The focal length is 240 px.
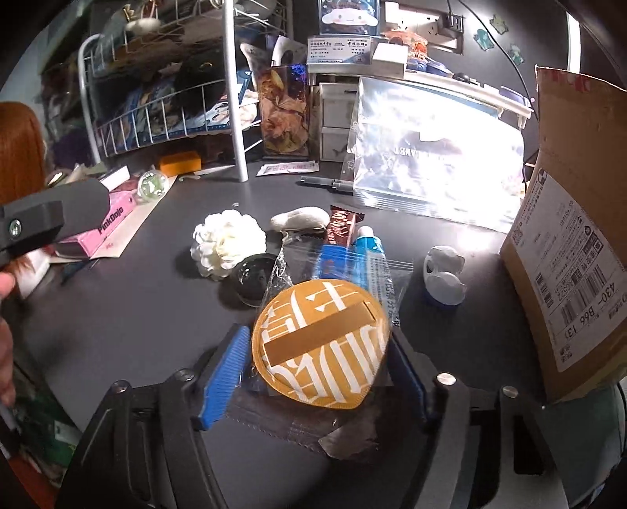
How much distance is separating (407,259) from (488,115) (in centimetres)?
26.9

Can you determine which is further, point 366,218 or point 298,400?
point 366,218

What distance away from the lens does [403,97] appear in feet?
0.74

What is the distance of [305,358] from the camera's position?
9.7 centimetres

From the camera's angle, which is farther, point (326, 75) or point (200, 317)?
point (326, 75)

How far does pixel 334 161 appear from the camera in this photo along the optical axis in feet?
1.14

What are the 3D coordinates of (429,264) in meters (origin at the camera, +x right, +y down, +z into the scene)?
(0.090, -0.002, 0.171)

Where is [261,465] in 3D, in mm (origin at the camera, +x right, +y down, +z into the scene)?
(-25, 95, 84)

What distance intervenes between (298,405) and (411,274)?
0.12 meters

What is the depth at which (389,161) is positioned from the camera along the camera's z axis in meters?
0.24

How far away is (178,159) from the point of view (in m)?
0.33

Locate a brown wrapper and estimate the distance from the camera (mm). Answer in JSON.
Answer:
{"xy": [343, 227], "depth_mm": 189}

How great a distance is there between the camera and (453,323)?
0.14m

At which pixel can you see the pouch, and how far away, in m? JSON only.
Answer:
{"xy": [319, 345], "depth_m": 0.100}

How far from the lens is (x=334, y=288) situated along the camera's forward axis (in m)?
0.12

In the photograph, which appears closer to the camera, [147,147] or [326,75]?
[326,75]

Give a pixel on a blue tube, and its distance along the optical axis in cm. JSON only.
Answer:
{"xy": [365, 251], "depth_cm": 16.7}

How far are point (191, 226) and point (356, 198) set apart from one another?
0.17 metres

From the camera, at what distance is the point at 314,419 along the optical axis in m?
0.10

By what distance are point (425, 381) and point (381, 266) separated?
9.8cm
